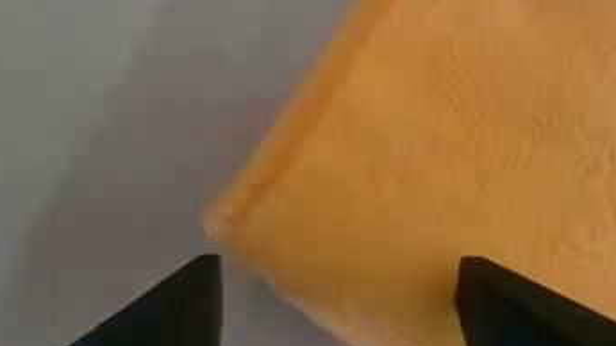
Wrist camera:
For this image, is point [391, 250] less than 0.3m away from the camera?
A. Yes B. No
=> A. Yes
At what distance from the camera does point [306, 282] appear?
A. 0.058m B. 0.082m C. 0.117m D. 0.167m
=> C. 0.117m
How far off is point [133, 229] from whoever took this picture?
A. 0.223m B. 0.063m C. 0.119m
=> C. 0.119m
